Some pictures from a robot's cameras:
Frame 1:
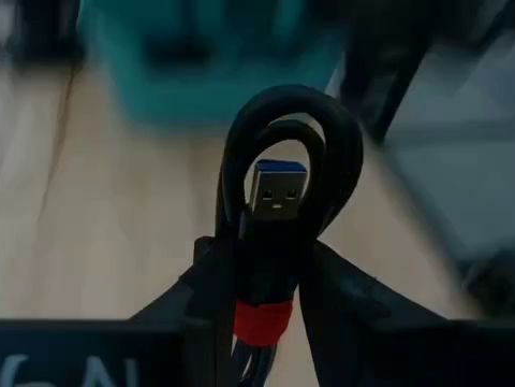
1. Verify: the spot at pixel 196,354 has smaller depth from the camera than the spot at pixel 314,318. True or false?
True.
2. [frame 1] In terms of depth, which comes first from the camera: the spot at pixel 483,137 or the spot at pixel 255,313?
That would be the spot at pixel 255,313.
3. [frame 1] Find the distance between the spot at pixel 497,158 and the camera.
Its depth is about 1929 millimetres.
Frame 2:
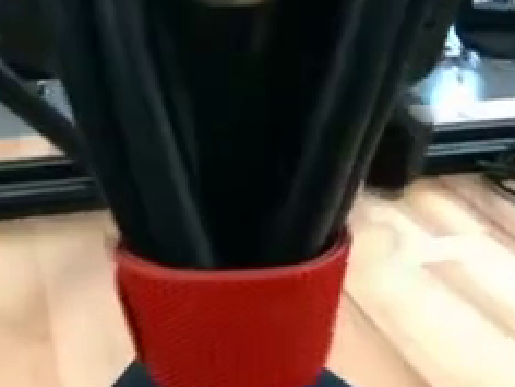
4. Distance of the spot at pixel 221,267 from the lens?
Approximately 74 millimetres.
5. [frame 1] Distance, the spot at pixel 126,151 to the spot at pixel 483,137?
roughly 2242 millimetres
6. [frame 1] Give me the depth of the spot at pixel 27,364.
33 millimetres or so.
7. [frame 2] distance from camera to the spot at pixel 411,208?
572 millimetres or so.
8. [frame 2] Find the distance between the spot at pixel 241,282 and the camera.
Estimated at 70 millimetres.
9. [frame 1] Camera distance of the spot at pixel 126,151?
369 millimetres from the camera.
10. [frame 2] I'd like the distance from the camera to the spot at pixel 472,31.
I'd say 166 millimetres.
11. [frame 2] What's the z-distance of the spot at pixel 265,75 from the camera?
70 millimetres.
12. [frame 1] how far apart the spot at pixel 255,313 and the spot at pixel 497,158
Straight line: 2247 millimetres.
